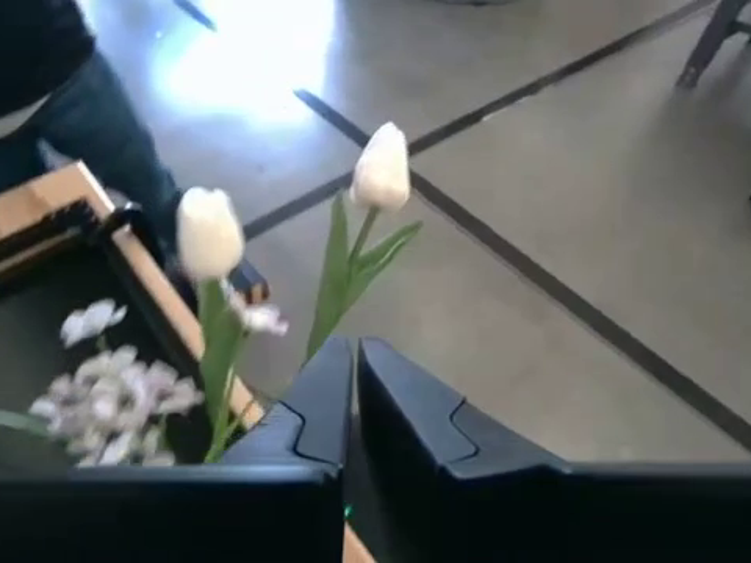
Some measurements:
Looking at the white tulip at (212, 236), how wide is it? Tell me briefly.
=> Probably around 1.2 inches.
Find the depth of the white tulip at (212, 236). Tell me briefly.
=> I'd estimate 9.8 inches.
